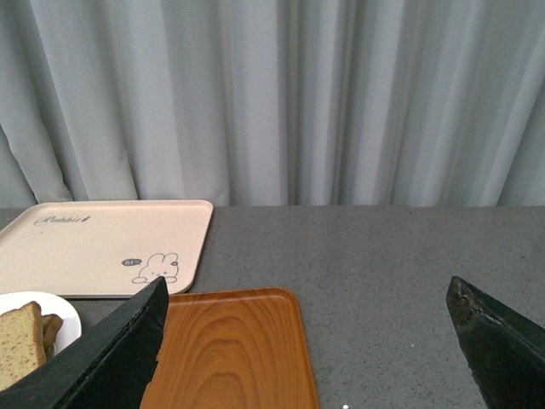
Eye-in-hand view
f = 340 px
How much up-down offset separates the wood-grain tray at (233, 351) from the TCP's approach line in the tool frame?
A: up by 28.3cm B: down by 28.3cm
Answer: B
How far is the wood-grain tray at (233, 351) beyond where the jaws currently end, along the gripper axis?
A: 2.3cm B: 19.0cm C: 4.6cm D: 9.4cm
Answer: B
State whether the wood-grain tray at (233, 351) appears left or right of the gripper.
A: right B: left
Answer: B
